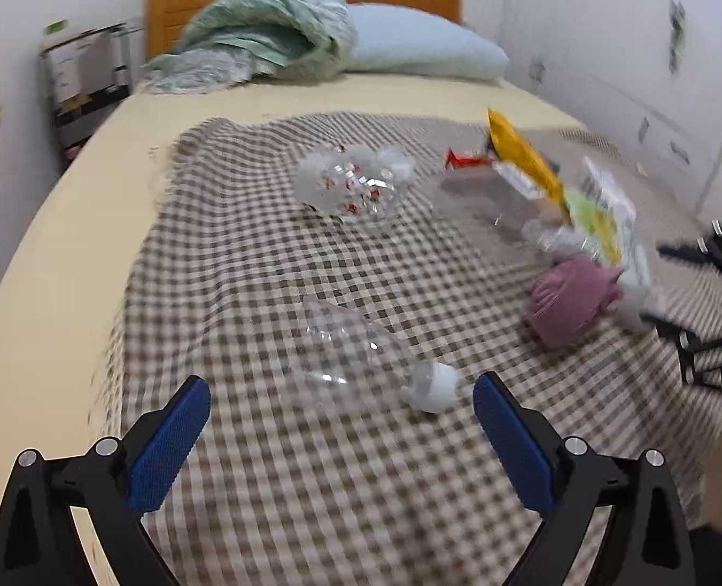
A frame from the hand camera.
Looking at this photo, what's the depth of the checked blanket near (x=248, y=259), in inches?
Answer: 9.5 inches
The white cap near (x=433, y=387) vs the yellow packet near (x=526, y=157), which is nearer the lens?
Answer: the white cap
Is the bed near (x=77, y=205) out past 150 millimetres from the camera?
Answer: yep
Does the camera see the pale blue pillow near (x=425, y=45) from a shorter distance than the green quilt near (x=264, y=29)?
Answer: nope
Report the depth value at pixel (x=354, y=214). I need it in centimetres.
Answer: 27.5 centimetres
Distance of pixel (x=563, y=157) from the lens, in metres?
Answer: 0.603 metres
